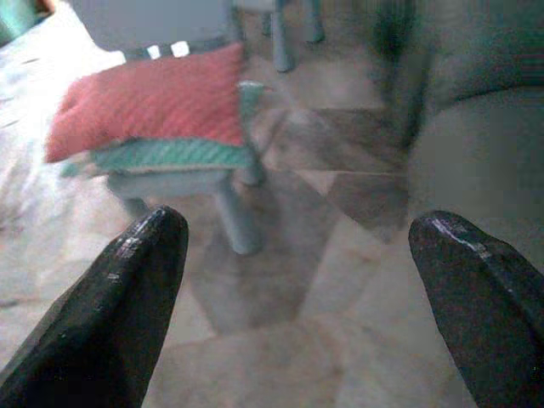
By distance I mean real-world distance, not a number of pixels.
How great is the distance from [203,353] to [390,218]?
0.59 meters

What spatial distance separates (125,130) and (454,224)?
689mm

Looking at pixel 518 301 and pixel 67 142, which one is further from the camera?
pixel 67 142

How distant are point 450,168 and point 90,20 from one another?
801 millimetres

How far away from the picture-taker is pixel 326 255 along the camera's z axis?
91.4 centimetres

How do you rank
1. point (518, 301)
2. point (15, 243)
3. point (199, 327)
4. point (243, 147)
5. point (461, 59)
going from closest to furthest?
point (518, 301) → point (461, 59) → point (243, 147) → point (199, 327) → point (15, 243)

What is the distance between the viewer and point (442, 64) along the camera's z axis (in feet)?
1.79

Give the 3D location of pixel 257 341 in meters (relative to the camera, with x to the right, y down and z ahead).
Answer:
(-0.031, 0.326, 0.815)

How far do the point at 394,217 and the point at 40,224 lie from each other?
1.13 metres

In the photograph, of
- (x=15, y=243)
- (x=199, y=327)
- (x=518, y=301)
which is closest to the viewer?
(x=518, y=301)

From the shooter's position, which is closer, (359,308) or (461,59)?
(461,59)

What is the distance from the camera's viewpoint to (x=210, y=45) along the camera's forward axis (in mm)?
779

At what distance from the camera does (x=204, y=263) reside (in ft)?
3.12

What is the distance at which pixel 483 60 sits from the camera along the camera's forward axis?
488mm

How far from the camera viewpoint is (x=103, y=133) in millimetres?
685

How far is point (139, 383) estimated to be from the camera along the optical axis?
70 millimetres

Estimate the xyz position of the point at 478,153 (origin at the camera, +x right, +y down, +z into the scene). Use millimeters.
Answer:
(293, -70, 487)

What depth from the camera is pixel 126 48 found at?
80.0 cm

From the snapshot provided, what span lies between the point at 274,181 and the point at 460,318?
1022 millimetres

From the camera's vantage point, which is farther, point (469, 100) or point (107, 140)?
point (107, 140)

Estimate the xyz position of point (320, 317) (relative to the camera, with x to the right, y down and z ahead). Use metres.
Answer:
(0.118, 0.274, 0.826)

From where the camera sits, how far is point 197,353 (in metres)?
0.82

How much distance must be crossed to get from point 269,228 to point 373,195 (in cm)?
31.6
